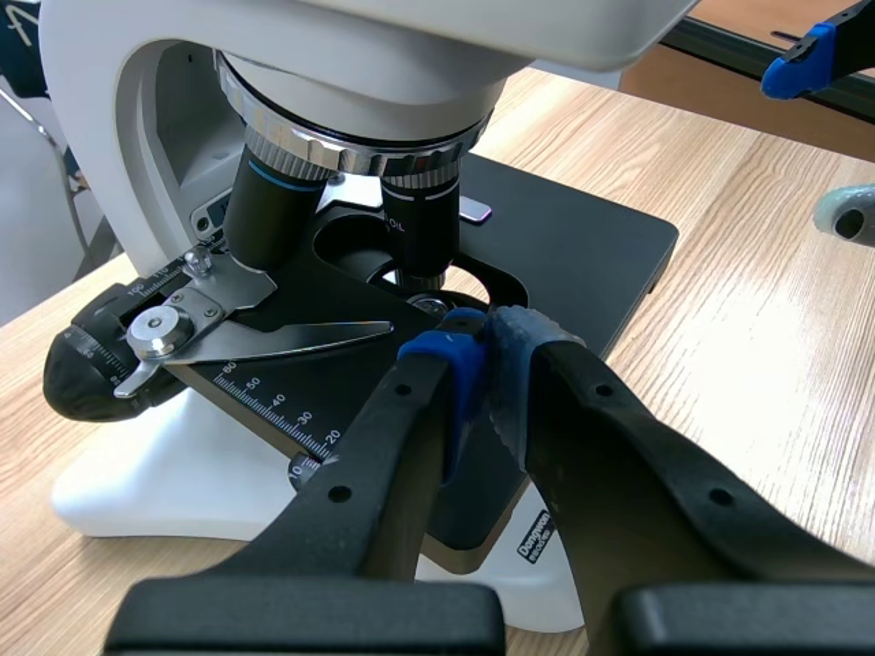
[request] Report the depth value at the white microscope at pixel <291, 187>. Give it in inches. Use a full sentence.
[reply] The distance between the camera and the white microscope at pixel <291, 187> comes out to 5.4 inches.
